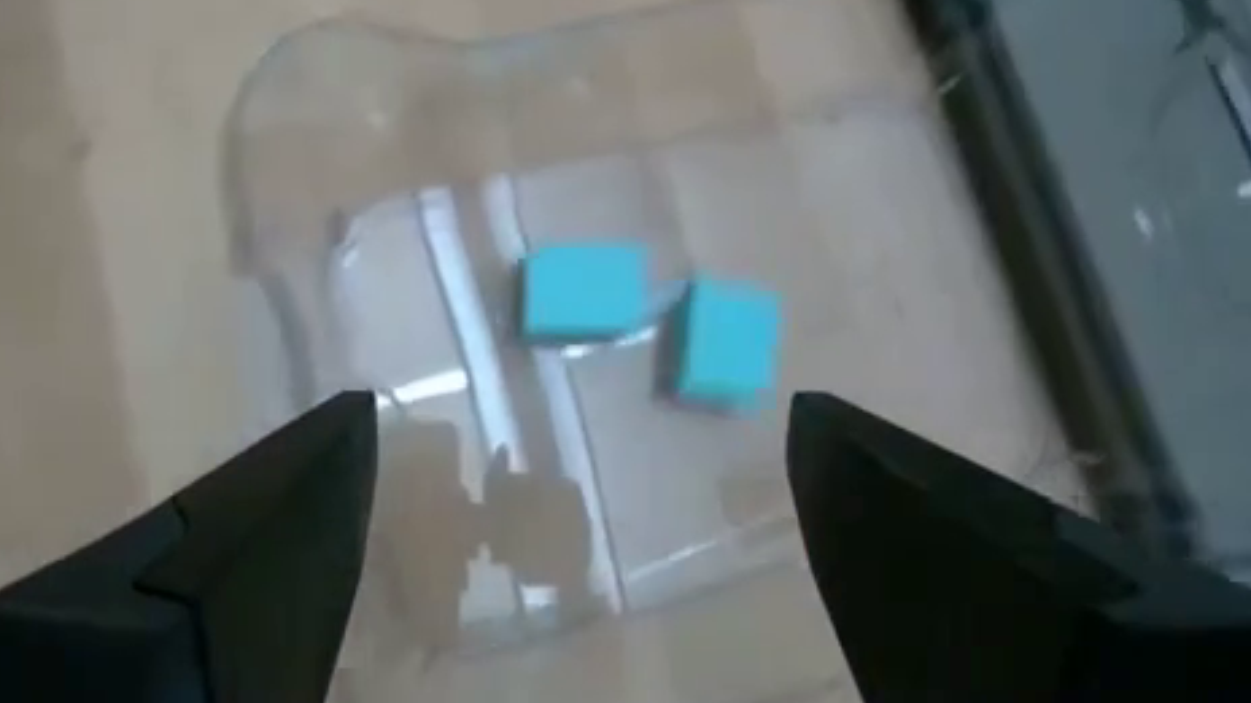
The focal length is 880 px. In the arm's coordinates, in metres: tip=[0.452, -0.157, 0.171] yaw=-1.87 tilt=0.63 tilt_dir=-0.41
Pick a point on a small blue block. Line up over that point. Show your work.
Small blue block: pixel (583, 281)
Where the gripper would land: (496, 478)
Offset right in the picture ≈ 0.025 m
Offset up in the picture ≈ 0.058 m
Picture right, in the arm's axes = (cos(yaw), sin(yaw)) = (cos(-1.87), sin(-1.87)) = (-0.295, -0.956)
Picture up, in the arm's axes = (-sin(yaw), cos(yaw)) = (0.956, -0.295)
Move = offset right × picture right + offset up × picture up = 0.025 × (-0.295, -0.956) + 0.058 × (0.956, -0.295) = (0.048, -0.041) m
Target = tip + move = (0.452, -0.157) + (0.048, -0.041) = (0.500, -0.198) m
Length of the move = √(0.048² + (-0.041)²) = 0.063 m
Already lined up (within 0.02 m)? 0.063 ≥ 0.02, so no
